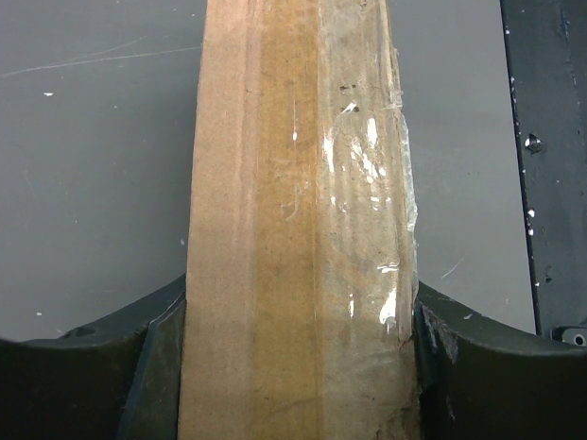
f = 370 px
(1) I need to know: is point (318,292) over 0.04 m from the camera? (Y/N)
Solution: Y.
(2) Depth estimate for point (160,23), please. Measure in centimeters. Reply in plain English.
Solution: The camera sees point (160,23) at a depth of 31.6 cm.
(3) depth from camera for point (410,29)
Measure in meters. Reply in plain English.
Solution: Point (410,29) lies at roughly 0.349 m from the camera.
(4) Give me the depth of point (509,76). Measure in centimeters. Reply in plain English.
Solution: Measured from the camera, point (509,76) is 35.0 cm away.
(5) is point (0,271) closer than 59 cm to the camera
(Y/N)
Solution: Y.
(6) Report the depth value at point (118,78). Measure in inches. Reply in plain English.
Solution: The camera is separated from point (118,78) by 11.8 in.
